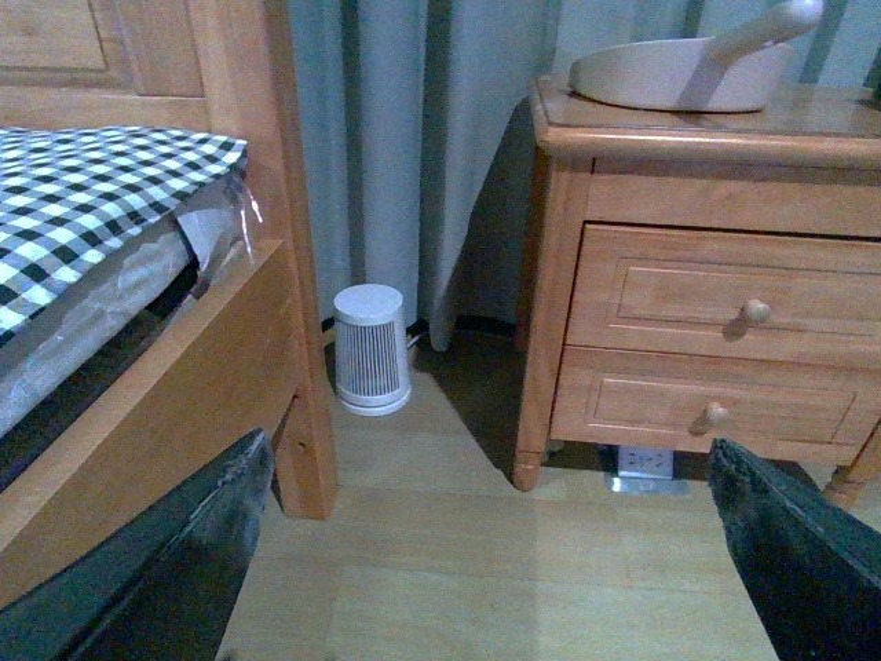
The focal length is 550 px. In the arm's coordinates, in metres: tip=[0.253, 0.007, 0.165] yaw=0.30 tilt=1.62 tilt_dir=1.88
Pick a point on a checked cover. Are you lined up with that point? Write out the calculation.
Checked cover: at (80, 189)
Spot straight below the gripper: below the image
Gap right in the image ≈ -0.216 m
Gap up in the image ≈ 0.237 m
Image right, in the arm's axes = (cos(yaw), sin(yaw)) = (cos(0.30), sin(0.30)) = (0.955, 0.296)
Image up, in the arm's axes = (-sin(yaw), cos(yaw)) = (-0.296, 0.955)
Move = gap right × image right + gap up × image up = -0.216 × (0.955, 0.296) + 0.237 × (-0.296, 0.955) = (-0.276, 0.162) m
Goal = tip + move = (0.253, 0.007) + (-0.276, 0.162) = (-0.023, 0.169) m
Length of the move = √((-0.276)² + 0.162²) = 0.320 m
Lined up (within 0.02 m)? 0.320 ≥ 0.02, so no
